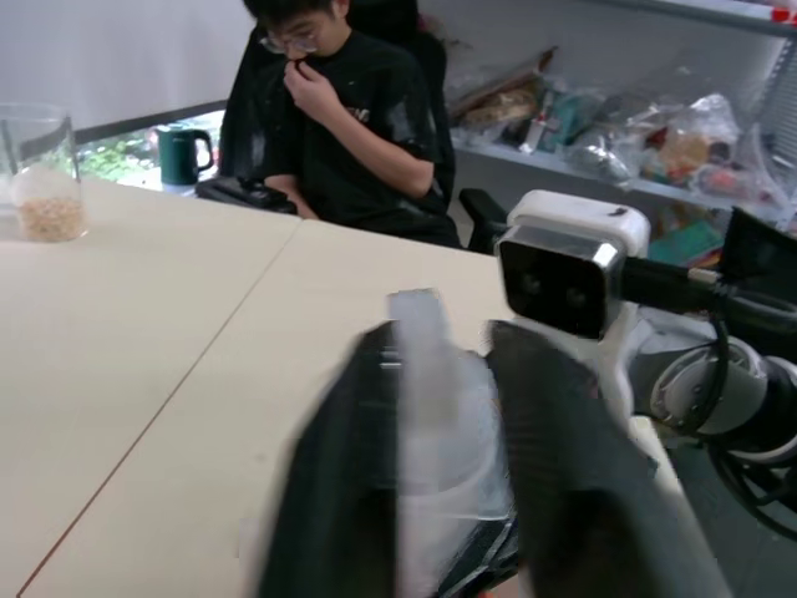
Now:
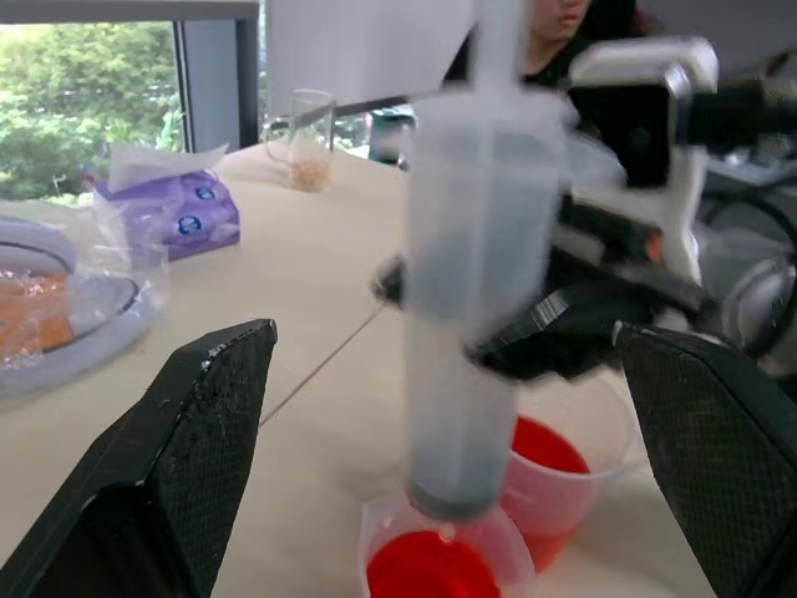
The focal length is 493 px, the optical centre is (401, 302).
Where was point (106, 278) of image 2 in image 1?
out of view
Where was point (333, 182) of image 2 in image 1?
[93, 223]
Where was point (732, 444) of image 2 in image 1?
on the gripper
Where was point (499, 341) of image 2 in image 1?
moved
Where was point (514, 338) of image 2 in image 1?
moved
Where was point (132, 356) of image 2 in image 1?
out of view
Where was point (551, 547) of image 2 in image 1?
out of view
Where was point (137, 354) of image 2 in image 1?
out of view
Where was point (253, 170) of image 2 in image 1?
out of view
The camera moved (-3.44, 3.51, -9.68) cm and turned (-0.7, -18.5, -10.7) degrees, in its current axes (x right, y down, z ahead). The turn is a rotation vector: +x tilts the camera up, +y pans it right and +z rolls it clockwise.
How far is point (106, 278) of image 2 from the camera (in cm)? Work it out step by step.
In image 1: out of view, so can't triangulate
Estimated depth: about 36.6 cm
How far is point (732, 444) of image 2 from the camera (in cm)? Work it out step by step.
In image 1: it moves with the camera, so can't triangulate
Estimated depth: about 6.6 cm
